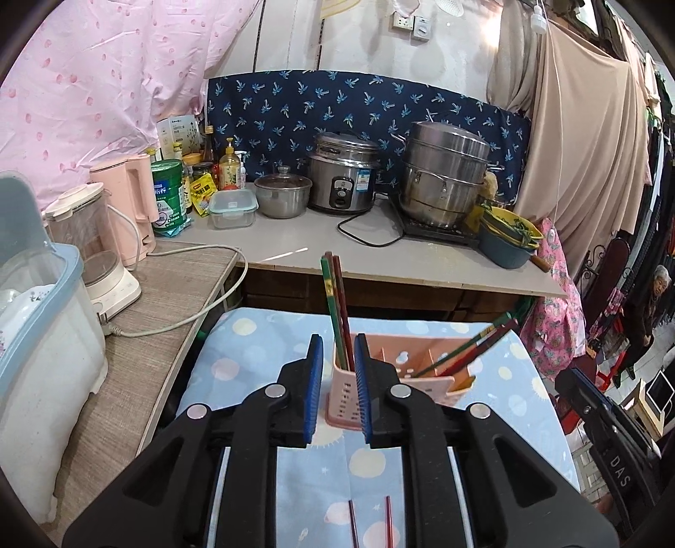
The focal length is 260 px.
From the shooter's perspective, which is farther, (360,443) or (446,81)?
(446,81)

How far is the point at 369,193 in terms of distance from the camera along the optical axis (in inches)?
34.01

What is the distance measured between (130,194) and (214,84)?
754 millimetres

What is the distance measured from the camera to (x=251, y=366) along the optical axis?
1.315 ft

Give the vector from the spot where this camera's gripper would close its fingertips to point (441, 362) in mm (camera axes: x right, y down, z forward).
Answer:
(120, 69, 142)

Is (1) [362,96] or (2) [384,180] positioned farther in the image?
(2) [384,180]

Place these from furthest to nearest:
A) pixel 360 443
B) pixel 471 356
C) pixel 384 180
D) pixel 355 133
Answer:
pixel 384 180 > pixel 355 133 > pixel 360 443 > pixel 471 356

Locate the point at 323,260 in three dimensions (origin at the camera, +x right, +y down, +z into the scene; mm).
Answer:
(-14, -13, 256)

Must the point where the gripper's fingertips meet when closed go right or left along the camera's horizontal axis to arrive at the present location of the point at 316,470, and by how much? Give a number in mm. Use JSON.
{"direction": "left", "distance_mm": 28}

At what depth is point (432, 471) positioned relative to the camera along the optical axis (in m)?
0.045

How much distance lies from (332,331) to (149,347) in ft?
1.100

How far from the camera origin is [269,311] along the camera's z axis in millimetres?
521

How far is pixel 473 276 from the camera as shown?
0.663 m

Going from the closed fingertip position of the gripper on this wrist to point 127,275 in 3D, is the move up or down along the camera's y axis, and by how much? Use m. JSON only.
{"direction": "up", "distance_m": 0.030}

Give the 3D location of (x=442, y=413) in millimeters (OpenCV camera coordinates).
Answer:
(34, 46, 71)

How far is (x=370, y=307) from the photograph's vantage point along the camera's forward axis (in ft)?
2.662

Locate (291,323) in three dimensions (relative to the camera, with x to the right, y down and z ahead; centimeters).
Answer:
(-9.1, 9.8, 49.8)

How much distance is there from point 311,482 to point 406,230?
2.338 ft

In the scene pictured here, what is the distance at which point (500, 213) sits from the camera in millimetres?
784

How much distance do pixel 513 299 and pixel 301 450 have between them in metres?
0.896

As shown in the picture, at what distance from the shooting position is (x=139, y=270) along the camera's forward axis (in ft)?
1.501

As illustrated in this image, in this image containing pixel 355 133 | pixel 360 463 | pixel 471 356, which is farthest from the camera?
pixel 355 133

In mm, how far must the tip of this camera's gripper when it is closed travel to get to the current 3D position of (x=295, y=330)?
371

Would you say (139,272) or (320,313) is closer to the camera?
(139,272)

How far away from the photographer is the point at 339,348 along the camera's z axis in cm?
28.4

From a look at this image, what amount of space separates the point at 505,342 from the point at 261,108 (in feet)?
3.821

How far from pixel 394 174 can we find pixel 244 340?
3.051 ft
